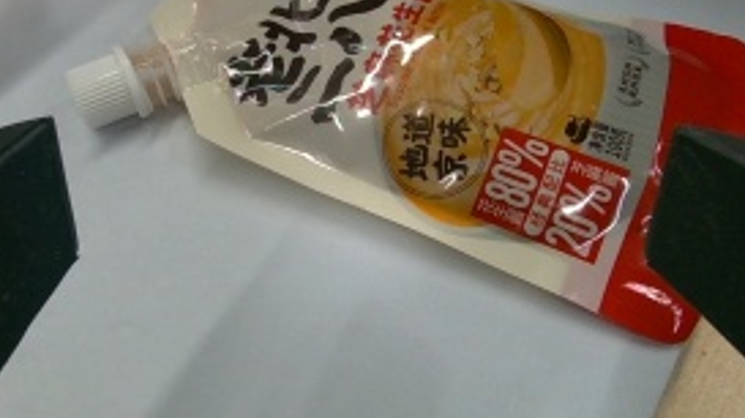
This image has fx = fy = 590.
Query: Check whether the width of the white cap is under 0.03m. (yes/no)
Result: yes
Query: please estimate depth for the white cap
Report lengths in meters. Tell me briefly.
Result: About 0.155m.
